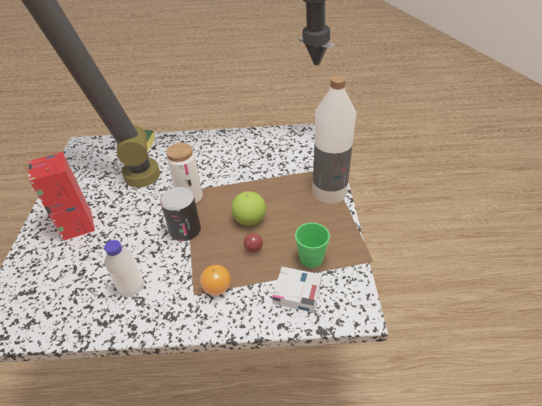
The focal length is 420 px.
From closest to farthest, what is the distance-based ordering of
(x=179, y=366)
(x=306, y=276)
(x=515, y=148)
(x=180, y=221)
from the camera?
(x=306, y=276) < (x=180, y=221) < (x=179, y=366) < (x=515, y=148)

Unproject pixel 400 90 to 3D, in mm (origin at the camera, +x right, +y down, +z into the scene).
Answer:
(837, -728, 2698)

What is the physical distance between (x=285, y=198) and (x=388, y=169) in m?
1.22

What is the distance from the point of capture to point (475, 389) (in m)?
1.33

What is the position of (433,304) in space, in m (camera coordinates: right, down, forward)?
(0.603, 0.379, 1.557)

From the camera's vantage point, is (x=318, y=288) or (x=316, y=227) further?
(x=316, y=227)

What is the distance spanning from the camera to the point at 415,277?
164.7cm

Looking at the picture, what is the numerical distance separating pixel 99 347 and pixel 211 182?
0.49 metres

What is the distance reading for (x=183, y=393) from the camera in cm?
135.9

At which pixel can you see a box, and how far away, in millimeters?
(297,289), 828 millimeters

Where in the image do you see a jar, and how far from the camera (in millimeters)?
(184,168), 970 millimeters

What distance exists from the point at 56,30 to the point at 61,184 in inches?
12.23

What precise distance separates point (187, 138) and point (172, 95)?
64.51 inches

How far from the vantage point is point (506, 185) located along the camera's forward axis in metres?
2.01

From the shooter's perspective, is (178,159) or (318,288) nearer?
(318,288)

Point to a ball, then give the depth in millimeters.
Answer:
(253, 242), 907 millimeters

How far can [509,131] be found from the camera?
7.626ft

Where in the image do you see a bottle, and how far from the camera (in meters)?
(123, 269), 0.807 meters

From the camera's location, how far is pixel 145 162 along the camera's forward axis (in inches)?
43.05

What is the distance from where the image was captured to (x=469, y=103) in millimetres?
2548

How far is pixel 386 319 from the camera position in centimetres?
152.2
